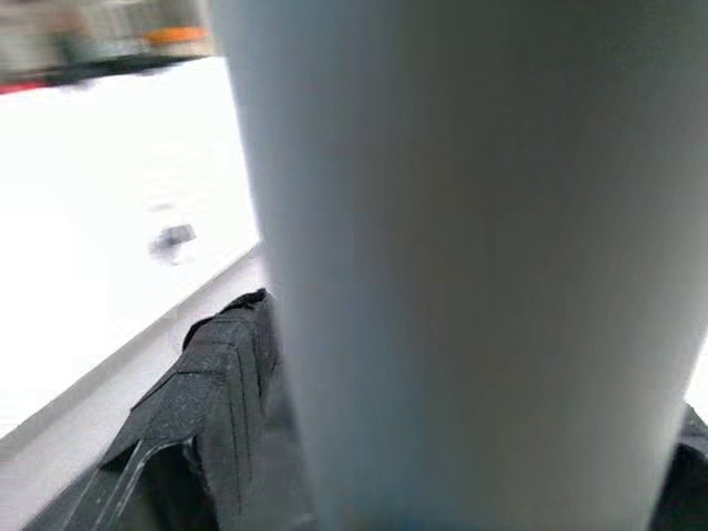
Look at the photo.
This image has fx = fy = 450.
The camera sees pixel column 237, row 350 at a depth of 3.0 inches.
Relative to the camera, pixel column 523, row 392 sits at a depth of 2.2 inches.
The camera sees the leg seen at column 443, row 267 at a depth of 1.9 inches.
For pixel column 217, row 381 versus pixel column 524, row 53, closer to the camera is pixel column 524, row 53.
